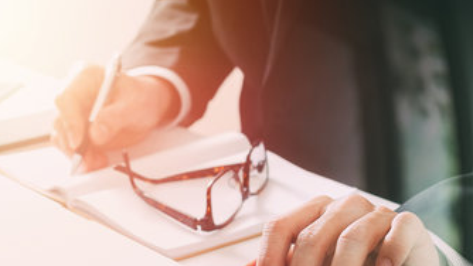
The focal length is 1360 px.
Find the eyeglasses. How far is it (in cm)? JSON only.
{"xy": [215, 190], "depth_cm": 102.0}
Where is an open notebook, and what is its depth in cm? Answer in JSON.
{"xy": [166, 162], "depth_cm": 108.9}
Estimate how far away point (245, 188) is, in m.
1.005
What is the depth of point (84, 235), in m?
0.946
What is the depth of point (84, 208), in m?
1.004
